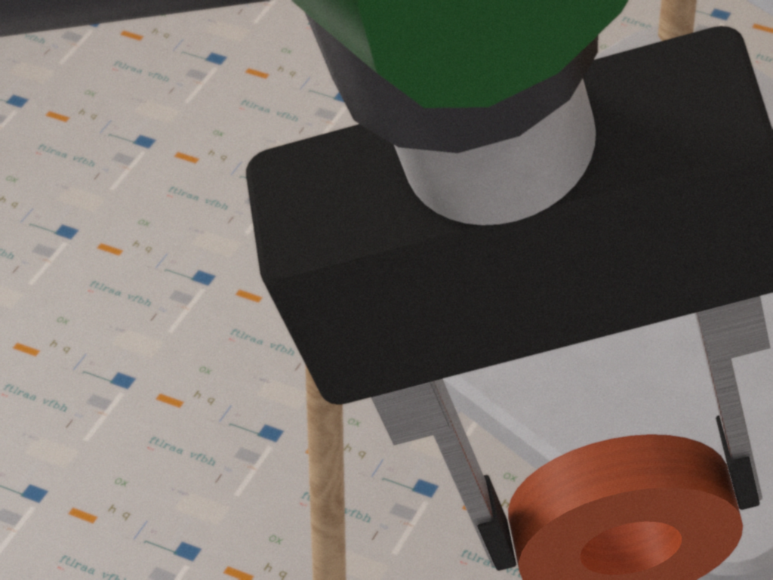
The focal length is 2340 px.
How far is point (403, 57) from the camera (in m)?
0.45
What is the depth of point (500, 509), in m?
0.72
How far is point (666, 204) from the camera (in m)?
0.56
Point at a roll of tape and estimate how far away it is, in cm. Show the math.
Location: (620, 492)
Edge pixels: (508, 507), (737, 507)
Size in pixels = 737 - 508 = 229 px
Real size: about 7.0 cm
Distance = focal length * real size / size in pixels = 2340 * 7.0 / 229 = 71.5 cm
